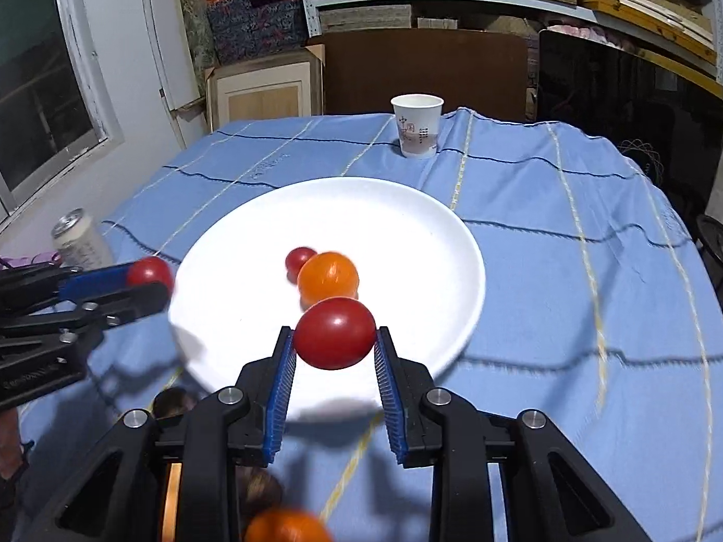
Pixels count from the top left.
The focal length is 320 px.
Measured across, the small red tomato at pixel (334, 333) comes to 2.9 centimeters.
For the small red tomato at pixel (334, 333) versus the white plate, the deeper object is the white plate.
